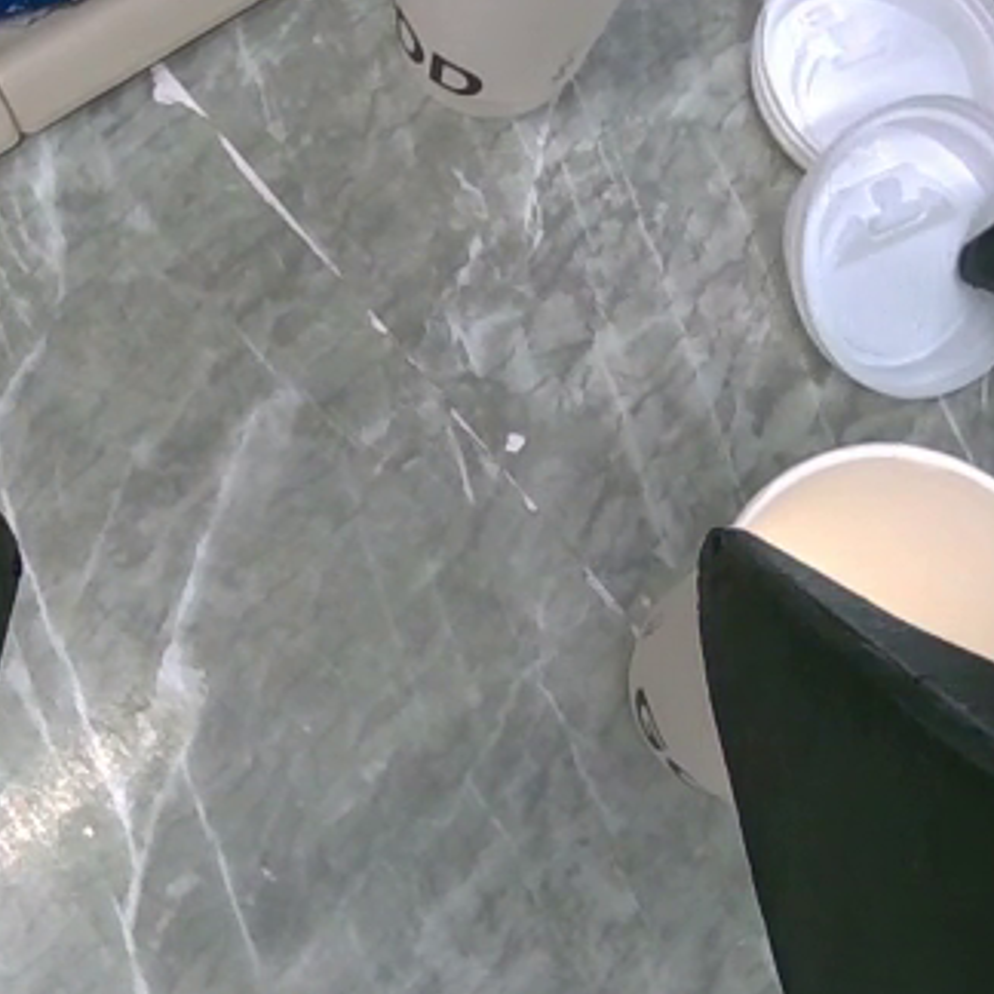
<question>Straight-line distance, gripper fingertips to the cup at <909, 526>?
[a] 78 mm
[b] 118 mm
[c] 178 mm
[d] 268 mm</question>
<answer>c</answer>
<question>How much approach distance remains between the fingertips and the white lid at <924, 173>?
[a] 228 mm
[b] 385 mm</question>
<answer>a</answer>
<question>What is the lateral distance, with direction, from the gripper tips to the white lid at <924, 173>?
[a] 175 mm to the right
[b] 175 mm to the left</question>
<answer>a</answer>
